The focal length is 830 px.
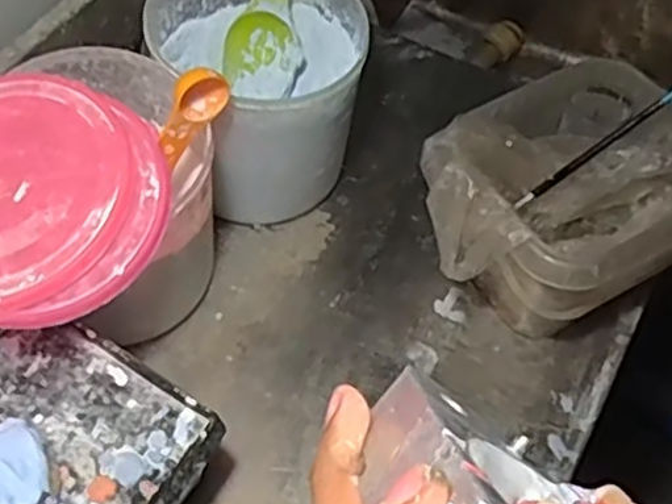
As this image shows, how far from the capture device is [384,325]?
2.084 feet

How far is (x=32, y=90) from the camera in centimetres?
50.6

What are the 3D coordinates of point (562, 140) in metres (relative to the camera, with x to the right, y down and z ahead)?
(0.168, -0.084, 0.629)

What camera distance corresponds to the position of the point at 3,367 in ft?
1.643

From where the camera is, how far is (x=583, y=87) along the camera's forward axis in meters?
0.654

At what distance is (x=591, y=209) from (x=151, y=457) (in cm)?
38.1

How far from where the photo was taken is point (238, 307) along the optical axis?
0.638 metres

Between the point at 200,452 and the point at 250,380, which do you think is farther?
the point at 250,380

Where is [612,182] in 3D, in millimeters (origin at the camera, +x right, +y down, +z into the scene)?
(195, -50, 601)

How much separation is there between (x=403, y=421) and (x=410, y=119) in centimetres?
55.6

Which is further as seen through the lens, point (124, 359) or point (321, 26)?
point (321, 26)

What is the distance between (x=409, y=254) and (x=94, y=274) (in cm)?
28.4

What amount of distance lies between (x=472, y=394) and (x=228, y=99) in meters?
0.271

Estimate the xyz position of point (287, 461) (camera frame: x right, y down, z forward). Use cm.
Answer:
(-3.4, 14.3, 57.2)

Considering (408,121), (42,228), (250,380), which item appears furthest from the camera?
(408,121)

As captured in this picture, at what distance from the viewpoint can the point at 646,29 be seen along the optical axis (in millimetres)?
1108

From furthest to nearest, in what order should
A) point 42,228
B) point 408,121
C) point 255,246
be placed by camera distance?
point 408,121 → point 255,246 → point 42,228

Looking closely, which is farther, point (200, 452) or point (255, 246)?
point (255, 246)

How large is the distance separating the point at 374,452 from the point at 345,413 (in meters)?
0.014

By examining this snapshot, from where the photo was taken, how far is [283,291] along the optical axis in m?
0.648

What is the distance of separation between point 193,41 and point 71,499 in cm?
36.3

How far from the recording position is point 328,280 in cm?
65.5

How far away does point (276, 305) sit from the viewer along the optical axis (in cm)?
64.0
